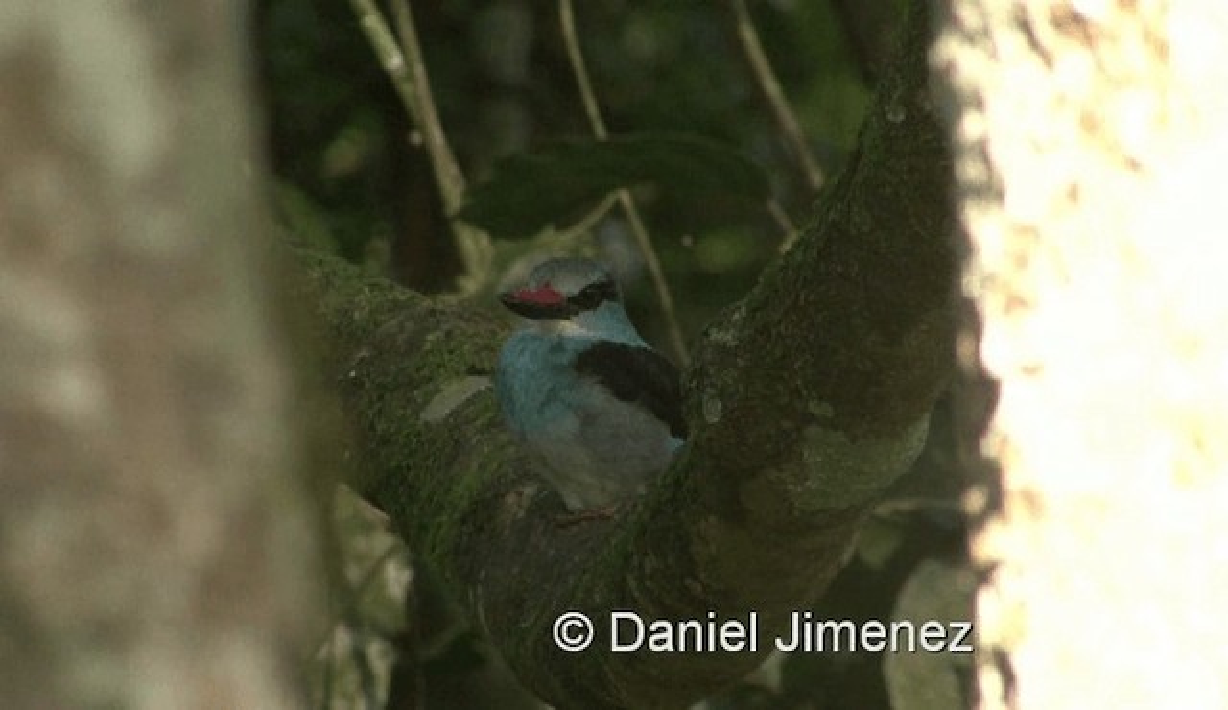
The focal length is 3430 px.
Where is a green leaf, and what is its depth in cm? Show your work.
Location: (603, 173)
Edge pixels: (461, 208), (756, 165)
Size in the image = √((756 − 461)² + (208 − 165)²) = 298 px
True size ≈ 16.0 cm
Distance from the camera = focal length × true size / size in the image = 3430 × 16.0 / 298 = 184.2 cm
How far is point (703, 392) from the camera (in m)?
1.41
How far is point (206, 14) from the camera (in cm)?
83.8
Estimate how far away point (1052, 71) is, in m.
0.97
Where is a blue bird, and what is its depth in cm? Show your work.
Location: (588, 386)
Edge pixels: (543, 263), (626, 497)
Size in the image = √((626 − 543)² + (497 − 263)²) = 248 px
True size ≈ 13.5 cm
Distance from the camera = focal length × true size / size in the image = 3430 × 13.5 / 248 = 186.7 cm
